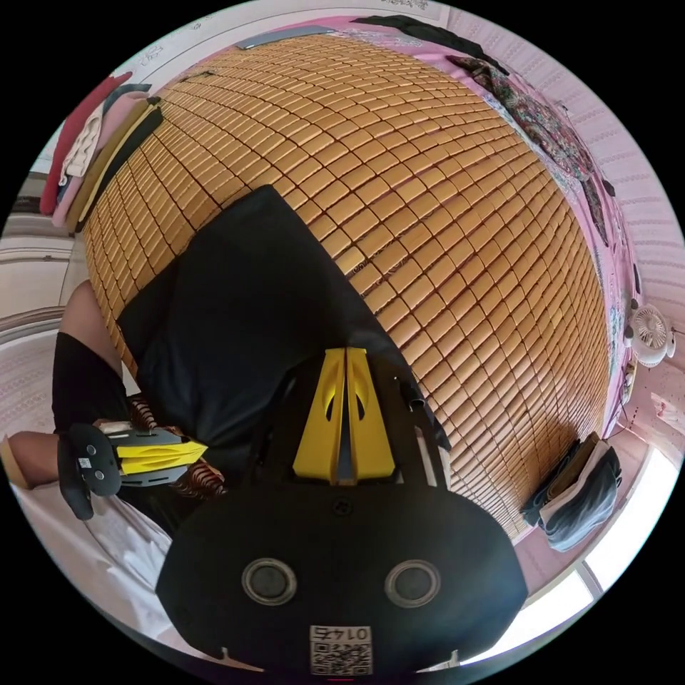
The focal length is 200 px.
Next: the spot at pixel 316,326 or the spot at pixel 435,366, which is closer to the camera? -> spot at pixel 316,326
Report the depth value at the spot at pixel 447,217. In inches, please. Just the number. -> 7
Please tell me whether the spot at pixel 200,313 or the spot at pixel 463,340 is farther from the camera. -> spot at pixel 463,340
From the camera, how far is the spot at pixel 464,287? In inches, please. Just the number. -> 7
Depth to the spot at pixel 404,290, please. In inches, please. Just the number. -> 7
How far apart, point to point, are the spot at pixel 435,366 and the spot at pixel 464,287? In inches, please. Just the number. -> 4
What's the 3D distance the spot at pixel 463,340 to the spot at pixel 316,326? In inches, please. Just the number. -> 6
